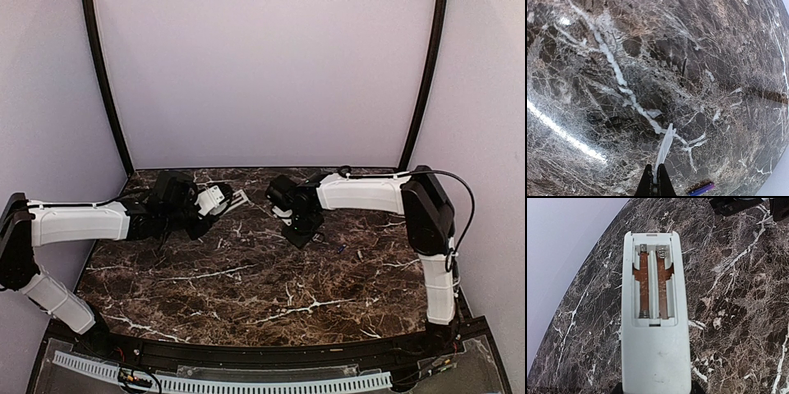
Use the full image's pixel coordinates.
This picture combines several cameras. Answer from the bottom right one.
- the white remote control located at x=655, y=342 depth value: 8.6 centimeters
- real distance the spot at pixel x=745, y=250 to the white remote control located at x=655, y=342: 22.6 centimeters
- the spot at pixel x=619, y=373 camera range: 26.6 centimeters
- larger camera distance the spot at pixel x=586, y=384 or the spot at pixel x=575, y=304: the spot at pixel x=575, y=304
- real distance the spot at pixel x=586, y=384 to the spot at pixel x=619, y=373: 8.8 centimeters
